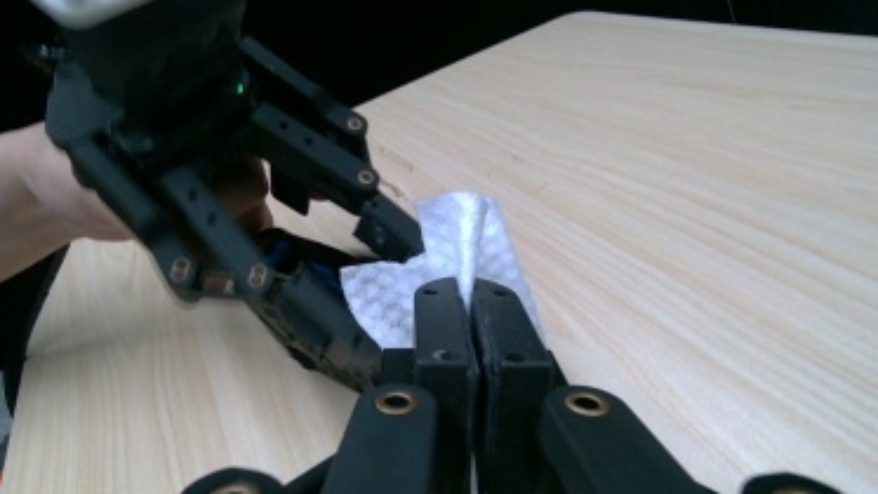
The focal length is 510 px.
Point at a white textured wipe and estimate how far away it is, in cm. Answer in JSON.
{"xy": [467, 241], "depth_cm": 12.2}
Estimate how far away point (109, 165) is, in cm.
15.4
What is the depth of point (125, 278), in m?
0.368
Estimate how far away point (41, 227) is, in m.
0.244
